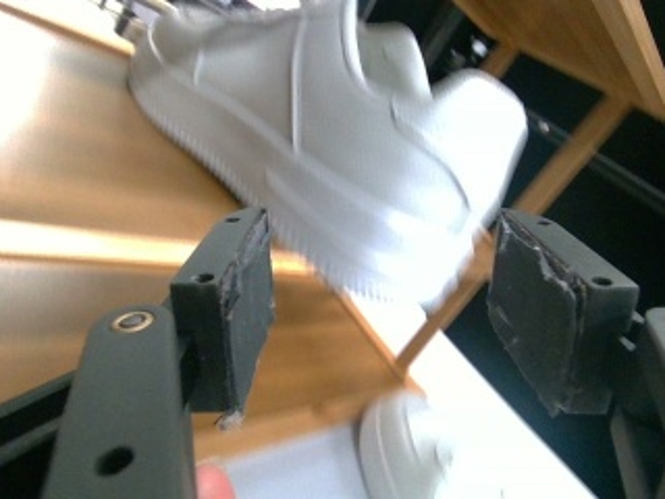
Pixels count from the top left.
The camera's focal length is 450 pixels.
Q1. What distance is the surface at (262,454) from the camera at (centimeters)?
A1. 34.4

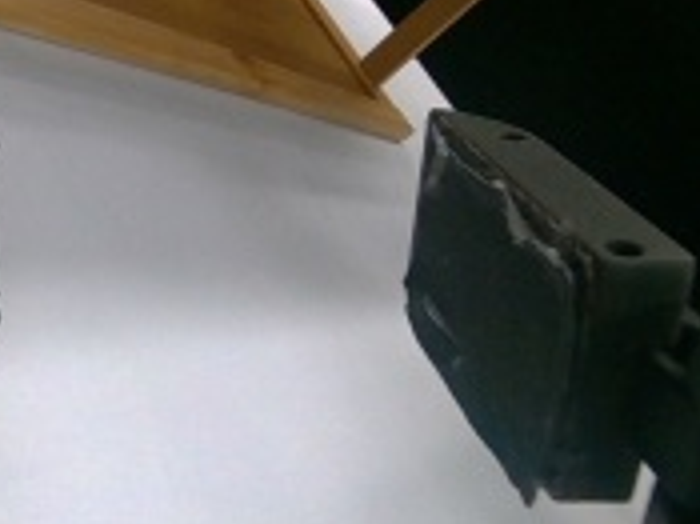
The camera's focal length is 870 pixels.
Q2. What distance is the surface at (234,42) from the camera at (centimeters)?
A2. 42.6

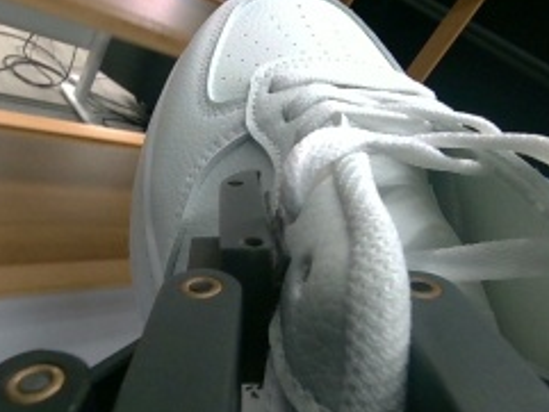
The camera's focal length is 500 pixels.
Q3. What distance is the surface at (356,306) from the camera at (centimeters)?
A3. 7.2

